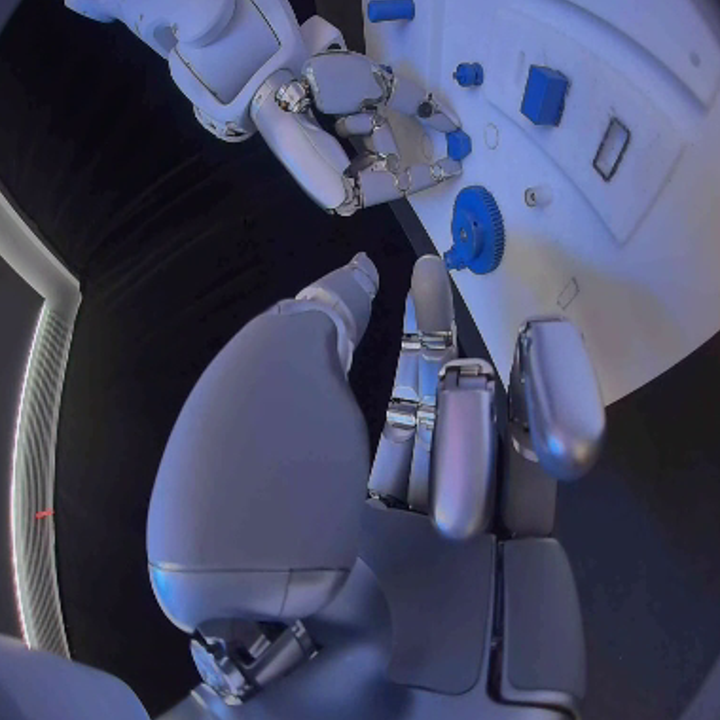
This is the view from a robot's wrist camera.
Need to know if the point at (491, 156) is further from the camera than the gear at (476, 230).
no
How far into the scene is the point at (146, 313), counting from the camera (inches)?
31.7 inches
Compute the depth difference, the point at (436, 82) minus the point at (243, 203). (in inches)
-29.5 inches
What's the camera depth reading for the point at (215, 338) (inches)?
28.3 inches
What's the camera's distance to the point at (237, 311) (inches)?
29.1 inches
